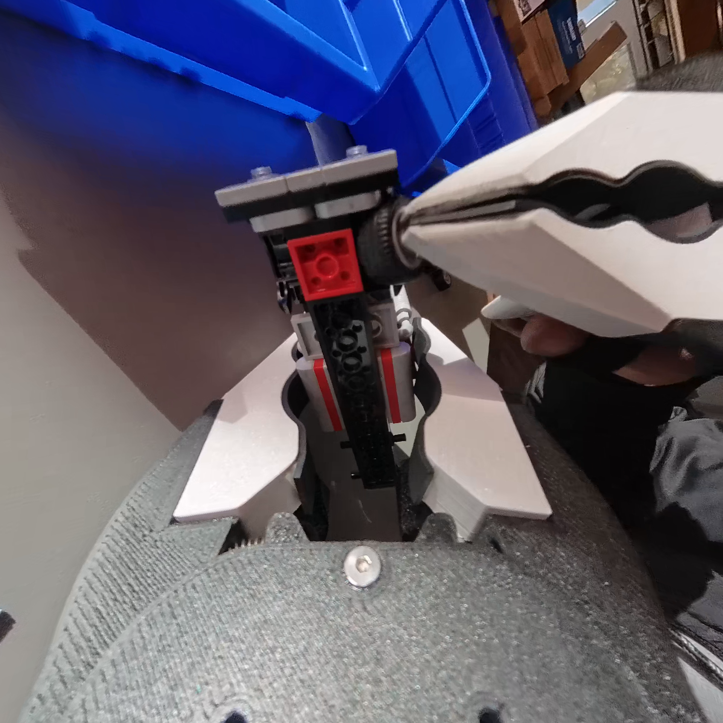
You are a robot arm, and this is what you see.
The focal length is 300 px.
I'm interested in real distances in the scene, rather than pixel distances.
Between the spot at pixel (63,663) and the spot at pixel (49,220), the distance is 5 inches.
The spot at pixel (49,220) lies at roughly 4 inches from the camera.
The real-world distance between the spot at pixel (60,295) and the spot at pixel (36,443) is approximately 2 inches.
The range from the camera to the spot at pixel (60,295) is 4 inches.
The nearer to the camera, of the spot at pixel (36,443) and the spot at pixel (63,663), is the spot at pixel (63,663).
